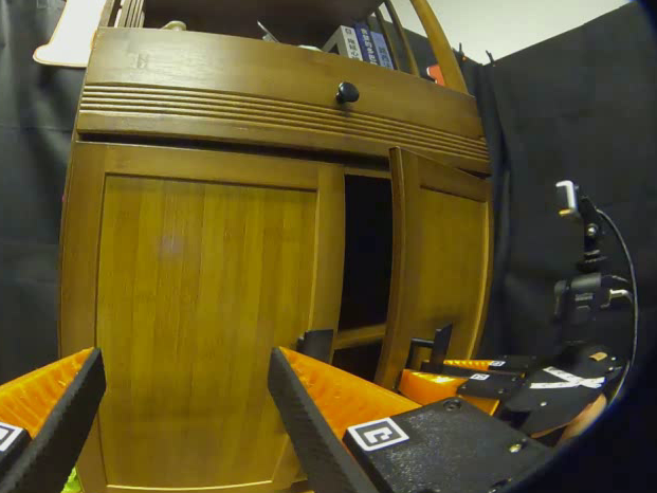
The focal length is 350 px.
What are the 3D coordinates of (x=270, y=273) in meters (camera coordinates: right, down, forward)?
(-0.051, 0.027, 0.298)

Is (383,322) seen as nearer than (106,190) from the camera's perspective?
No

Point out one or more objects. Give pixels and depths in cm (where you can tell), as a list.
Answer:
- small dark knob (347,93): 32.0 cm
- stand (586,278)
- double-door shoe cabinet (253,236): 28.8 cm

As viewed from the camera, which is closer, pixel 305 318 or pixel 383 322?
pixel 305 318

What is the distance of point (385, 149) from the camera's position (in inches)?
14.15

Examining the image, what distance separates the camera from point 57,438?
0.062 meters

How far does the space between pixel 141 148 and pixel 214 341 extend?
0.661 ft

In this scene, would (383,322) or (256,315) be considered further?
(383,322)

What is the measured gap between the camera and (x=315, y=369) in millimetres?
141

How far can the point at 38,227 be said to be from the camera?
0.463 metres

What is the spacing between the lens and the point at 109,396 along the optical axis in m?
0.233

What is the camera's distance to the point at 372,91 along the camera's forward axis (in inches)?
14.27

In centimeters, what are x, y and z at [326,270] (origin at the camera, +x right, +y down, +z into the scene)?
(-0.1, 2.5, 32.6)

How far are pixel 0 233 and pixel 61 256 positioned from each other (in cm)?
44.5

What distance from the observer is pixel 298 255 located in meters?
0.312

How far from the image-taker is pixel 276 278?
30.1 cm

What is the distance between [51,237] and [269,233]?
1.622 ft

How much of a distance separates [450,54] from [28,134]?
828mm
